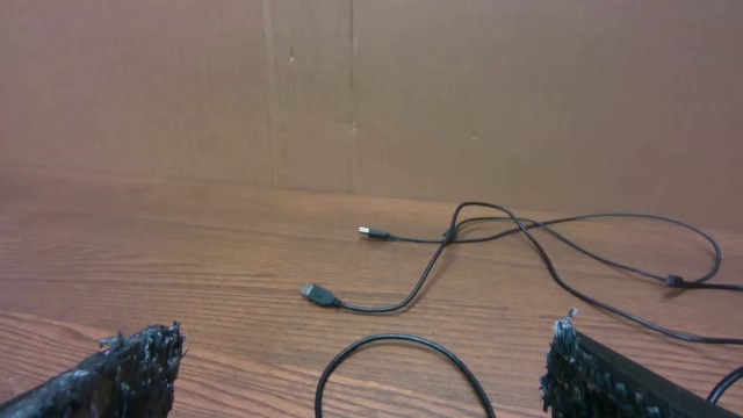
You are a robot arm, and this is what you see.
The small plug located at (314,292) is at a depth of 39.7 cm.
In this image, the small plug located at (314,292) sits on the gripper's left.
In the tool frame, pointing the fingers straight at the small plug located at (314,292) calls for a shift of 5.9 cm to the left and 17.5 cm down.
